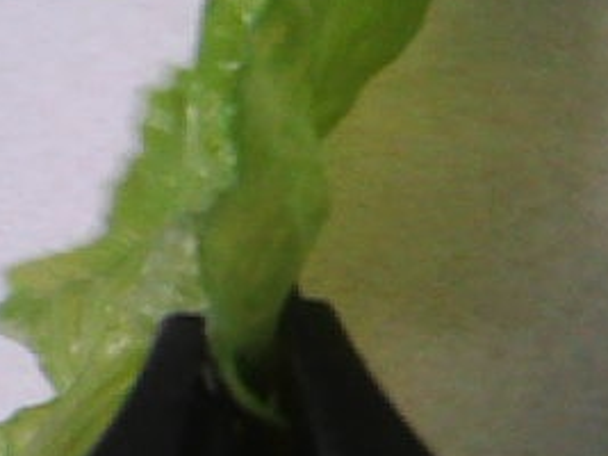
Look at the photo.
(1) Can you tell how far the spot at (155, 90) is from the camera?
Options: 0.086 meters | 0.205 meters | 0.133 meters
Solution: 0.205 meters
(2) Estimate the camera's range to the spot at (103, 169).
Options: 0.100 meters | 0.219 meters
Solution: 0.219 meters
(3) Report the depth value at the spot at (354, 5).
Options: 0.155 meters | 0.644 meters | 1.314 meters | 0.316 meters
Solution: 0.155 meters
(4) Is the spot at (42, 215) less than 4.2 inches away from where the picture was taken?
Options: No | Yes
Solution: No
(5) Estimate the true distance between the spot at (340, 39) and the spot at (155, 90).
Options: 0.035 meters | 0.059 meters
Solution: 0.059 meters
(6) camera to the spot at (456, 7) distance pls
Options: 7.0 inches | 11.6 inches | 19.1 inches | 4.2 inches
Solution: 7.0 inches
